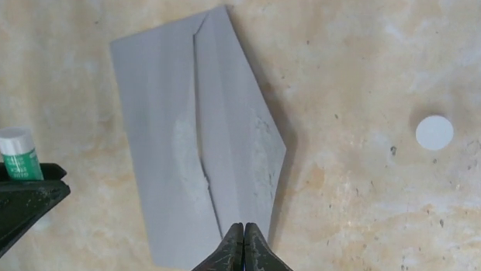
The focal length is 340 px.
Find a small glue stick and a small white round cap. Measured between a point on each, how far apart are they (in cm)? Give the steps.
Small glue stick: at (15, 141), depth ≈ 21.0 cm
Small white round cap: at (435, 132), depth ≈ 19.1 cm
Gap in the image plane ≈ 25.5 cm
Depth gap = 21.0 − 19.1 = 1.9 cm
Straight-line distance = √(gap in the image plane² + depth gap²) = √(25.5² + 1.9²) = 25.6 cm
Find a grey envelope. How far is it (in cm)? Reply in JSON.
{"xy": [204, 139], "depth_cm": 28.4}
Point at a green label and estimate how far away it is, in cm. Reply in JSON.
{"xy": [24, 168], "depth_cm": 22.1}
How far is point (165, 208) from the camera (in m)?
0.321
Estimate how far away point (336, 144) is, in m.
0.238
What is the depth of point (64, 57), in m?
0.340
